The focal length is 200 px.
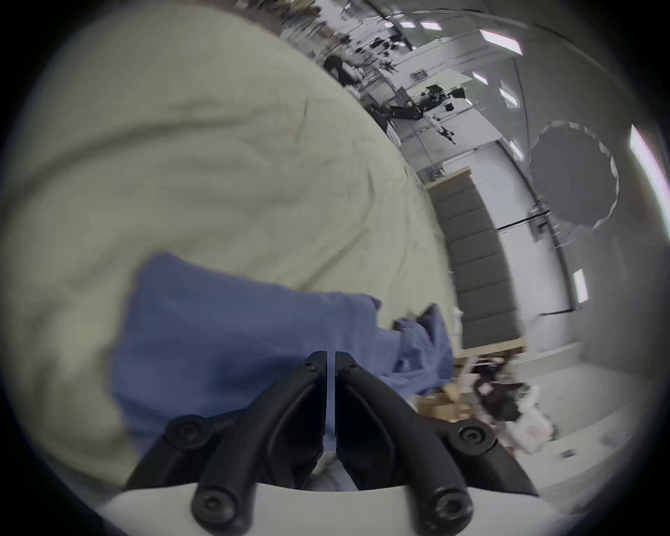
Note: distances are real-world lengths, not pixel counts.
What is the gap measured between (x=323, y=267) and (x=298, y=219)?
0.053 m

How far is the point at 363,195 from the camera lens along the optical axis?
12.69 inches

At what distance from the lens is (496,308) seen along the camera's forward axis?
32.08 inches

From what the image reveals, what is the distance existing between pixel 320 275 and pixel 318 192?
0.334 ft

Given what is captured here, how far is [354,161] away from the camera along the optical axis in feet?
1.122

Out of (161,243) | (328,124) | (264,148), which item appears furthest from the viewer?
(328,124)

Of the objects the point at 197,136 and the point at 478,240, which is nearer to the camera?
the point at 197,136

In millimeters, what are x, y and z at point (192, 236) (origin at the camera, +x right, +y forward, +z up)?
(-93, 106, 21)

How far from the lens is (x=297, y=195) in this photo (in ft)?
0.639

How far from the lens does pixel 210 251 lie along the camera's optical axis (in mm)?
114

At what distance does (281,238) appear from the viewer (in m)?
0.163

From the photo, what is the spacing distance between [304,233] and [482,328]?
1.101 metres

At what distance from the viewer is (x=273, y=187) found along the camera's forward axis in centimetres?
17.2

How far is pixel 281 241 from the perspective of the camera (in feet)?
0.532

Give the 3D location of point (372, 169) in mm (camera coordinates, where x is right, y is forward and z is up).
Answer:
(85, 408, 226)

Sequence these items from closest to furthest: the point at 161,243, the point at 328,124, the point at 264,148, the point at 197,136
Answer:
the point at 161,243 < the point at 197,136 < the point at 264,148 < the point at 328,124

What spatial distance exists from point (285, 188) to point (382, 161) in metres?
0.446

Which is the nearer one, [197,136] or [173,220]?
[173,220]

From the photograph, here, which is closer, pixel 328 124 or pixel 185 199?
pixel 185 199

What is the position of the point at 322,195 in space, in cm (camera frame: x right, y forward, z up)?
(-1.5, 22.8, 8.9)

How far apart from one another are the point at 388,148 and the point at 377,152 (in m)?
0.225

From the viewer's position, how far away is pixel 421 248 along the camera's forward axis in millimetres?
543

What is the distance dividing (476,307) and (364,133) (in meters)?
1.002
